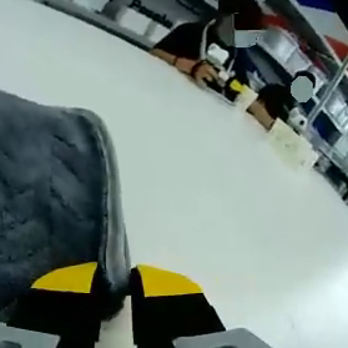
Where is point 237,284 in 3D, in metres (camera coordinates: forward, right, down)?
(0.190, 0.053, 0.085)

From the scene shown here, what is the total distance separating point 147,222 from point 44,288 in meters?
0.104

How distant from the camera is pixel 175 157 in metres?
0.289

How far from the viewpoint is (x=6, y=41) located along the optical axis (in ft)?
0.868

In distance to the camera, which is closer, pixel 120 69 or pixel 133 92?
pixel 133 92

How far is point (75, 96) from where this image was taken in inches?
10.15

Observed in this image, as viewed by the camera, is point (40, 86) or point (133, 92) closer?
point (40, 86)

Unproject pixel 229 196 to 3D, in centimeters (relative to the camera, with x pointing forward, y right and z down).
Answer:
(30.0, 6.4, 2.6)

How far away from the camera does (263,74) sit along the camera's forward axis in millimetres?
2989

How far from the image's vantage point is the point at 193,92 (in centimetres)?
67.6

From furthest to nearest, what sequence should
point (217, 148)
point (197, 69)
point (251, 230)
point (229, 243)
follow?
point (197, 69)
point (217, 148)
point (251, 230)
point (229, 243)

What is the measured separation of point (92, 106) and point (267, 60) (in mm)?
3165

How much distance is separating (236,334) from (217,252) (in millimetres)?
132

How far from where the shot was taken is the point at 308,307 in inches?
8.91

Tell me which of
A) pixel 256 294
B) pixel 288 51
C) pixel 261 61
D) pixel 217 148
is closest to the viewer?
pixel 256 294

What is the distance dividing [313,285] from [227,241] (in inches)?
6.15

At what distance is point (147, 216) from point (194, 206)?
63 mm

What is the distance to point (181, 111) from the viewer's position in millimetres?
450

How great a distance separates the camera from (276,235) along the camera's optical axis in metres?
0.304

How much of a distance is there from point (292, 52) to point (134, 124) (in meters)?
2.681

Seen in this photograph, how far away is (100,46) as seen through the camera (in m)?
0.514

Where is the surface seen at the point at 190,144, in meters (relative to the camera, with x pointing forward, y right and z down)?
(0.349, 0.022, -0.039)

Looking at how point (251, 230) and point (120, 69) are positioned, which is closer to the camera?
point (251, 230)
